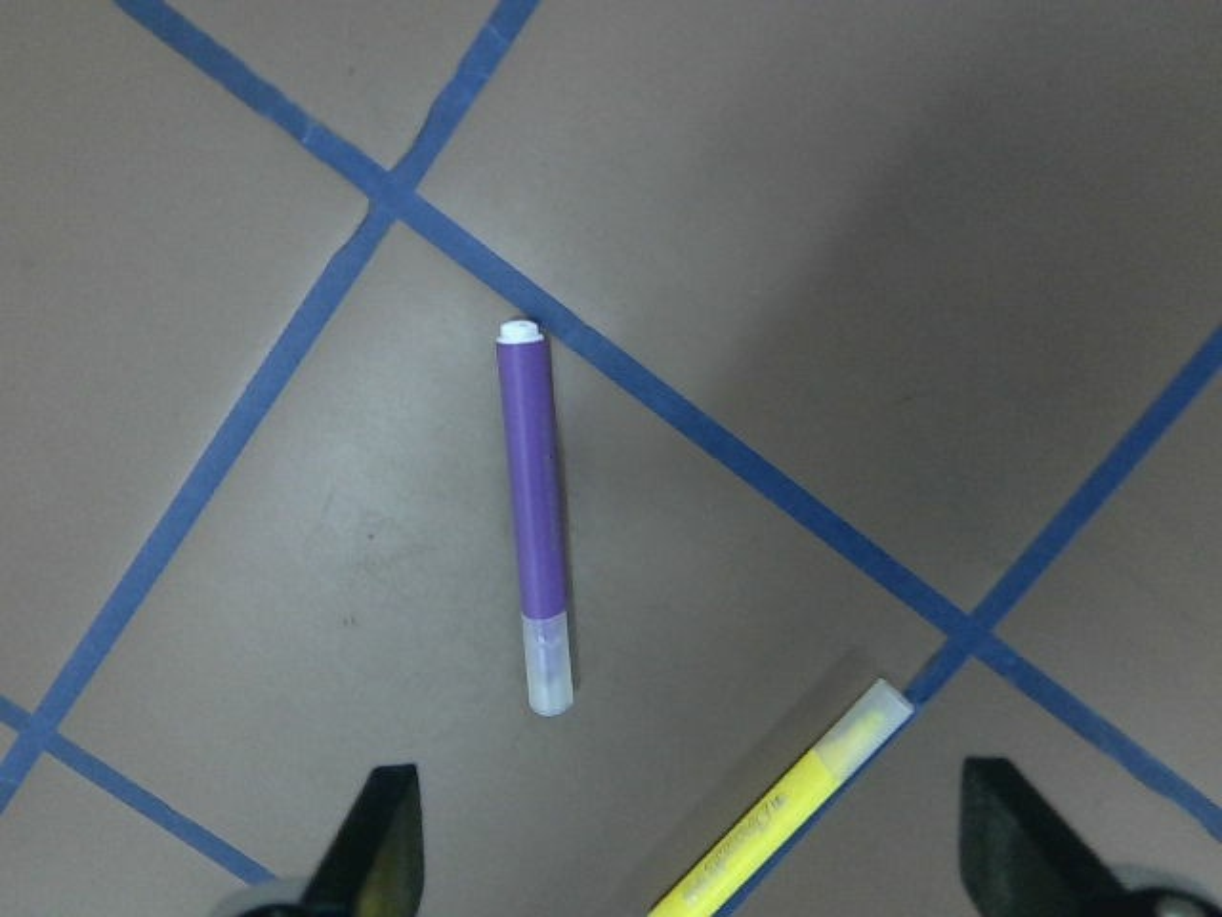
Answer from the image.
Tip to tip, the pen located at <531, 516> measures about 138 millimetres.
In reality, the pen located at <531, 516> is 18 millimetres wide.
